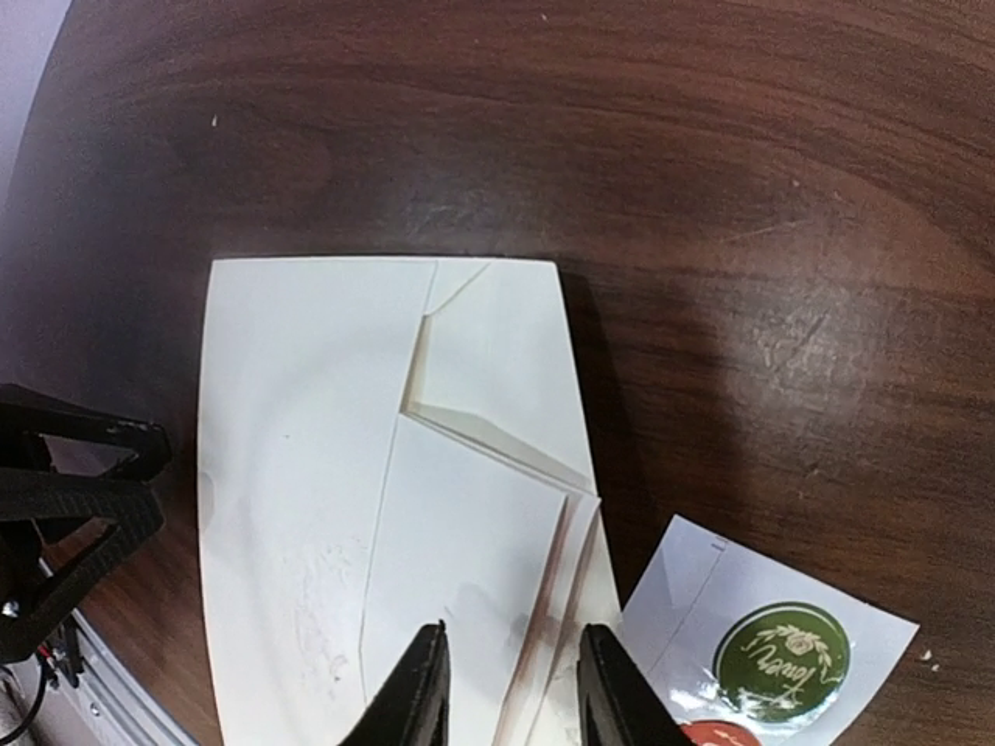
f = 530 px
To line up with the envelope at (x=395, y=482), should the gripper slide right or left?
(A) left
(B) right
A
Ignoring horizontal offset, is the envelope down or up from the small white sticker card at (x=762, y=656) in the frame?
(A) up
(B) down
A
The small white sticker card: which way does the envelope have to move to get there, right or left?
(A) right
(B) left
A
